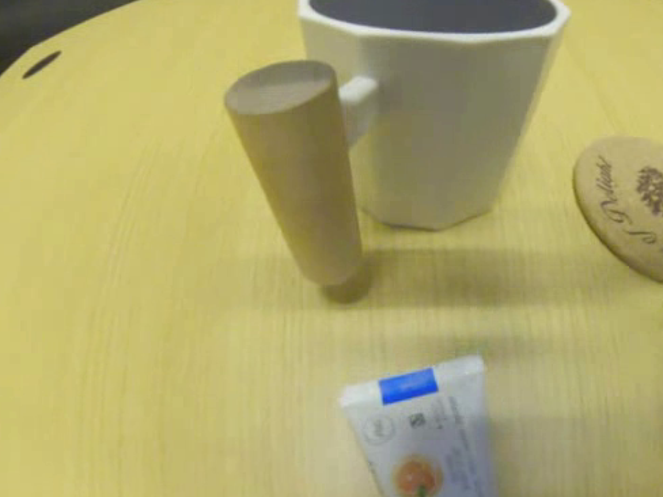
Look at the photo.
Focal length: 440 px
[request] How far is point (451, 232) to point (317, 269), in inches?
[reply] 3.0 in
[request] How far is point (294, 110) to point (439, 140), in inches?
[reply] 2.8 in
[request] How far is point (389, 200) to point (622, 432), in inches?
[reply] 5.9 in
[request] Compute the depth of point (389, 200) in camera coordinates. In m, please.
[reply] 0.185 m
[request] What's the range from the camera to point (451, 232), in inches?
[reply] 7.8 in
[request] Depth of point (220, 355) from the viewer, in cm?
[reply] 18.2 cm
